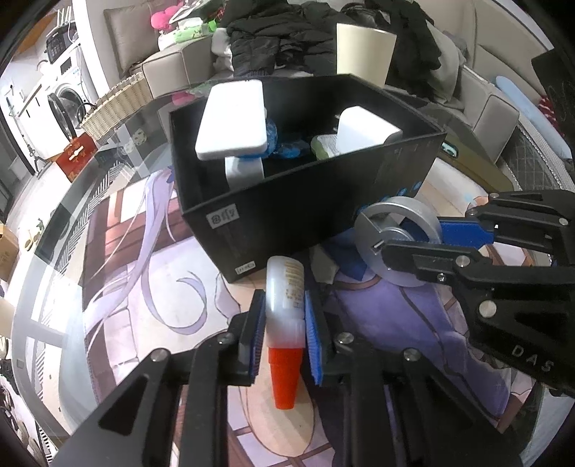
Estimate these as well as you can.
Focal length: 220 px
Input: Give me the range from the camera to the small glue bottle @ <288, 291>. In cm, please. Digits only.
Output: 11.2
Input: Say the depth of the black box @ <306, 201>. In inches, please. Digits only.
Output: 4.2
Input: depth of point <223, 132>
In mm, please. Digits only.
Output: 110
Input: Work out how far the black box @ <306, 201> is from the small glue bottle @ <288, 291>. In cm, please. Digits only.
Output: 4.6
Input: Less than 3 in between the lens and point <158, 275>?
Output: No.
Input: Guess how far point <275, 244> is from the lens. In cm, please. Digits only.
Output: 12.7
